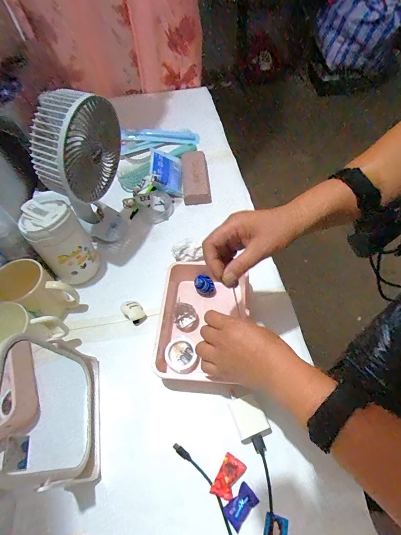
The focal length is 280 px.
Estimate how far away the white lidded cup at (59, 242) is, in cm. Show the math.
Edge pixels: (28, 201), (93, 278)
Physical size ~ 18.5 cm
Size in the image = sqrt((93 - 28)**2 + (278 - 201)**2) = 101 px
Distance = focal length * physical size / size in the image = 280 * 18.5 / 101 = 51.3 cm
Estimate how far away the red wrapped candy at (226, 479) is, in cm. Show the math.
Edge pixels: (237, 458), (218, 497)
Physical size ~ 5.5 cm
Size in the image = sqrt((237 - 218)**2 + (497 - 458)**2) = 43 px
Distance = focal length * physical size / size in the image = 280 * 5.5 / 43 = 35.8 cm
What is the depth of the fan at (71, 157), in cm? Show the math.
Edge pixels: (87, 92), (95, 242)
Physical size ~ 27.2 cm
Size in the image = sqrt((95 - 87)**2 + (242 - 92)**2) = 150 px
Distance = focal length * physical size / size in the image = 280 * 27.2 / 150 = 50.8 cm
